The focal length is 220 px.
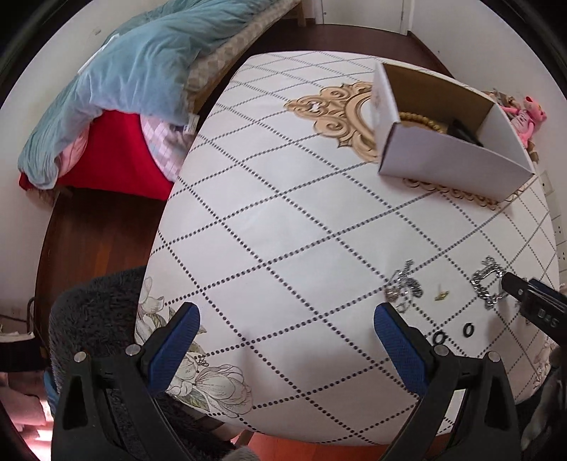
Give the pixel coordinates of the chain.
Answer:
(488,284)

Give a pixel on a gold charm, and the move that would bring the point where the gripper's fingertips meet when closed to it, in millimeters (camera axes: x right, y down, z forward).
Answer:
[441, 294], offset (138, 13, 21)

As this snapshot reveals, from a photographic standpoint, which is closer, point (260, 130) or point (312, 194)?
point (312, 194)

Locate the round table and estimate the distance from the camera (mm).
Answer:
(283, 213), 195 mm

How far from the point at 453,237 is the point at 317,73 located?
303mm

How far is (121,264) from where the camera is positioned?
2.390ft

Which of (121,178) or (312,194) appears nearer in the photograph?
(312,194)

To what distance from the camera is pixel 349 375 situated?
144 mm

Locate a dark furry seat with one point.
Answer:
[95,318]

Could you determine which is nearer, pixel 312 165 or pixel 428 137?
pixel 428 137

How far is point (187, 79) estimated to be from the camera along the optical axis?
1.086 ft

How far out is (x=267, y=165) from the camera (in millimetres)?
215

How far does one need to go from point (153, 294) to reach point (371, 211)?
0.740ft

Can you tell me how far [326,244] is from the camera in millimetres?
181

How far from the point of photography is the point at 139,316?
180mm

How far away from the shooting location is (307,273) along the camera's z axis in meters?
0.175

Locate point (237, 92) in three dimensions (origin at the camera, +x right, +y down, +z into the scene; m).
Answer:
(-0.073, -0.229, 0.272)

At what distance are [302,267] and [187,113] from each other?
0.367 metres

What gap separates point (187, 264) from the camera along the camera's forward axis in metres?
0.191

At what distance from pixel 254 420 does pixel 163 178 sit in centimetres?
50.3

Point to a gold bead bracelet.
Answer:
(421, 120)

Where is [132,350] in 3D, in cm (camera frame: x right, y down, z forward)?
(-6.2, 4.4, 6.3)

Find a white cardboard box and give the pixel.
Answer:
(450, 156)
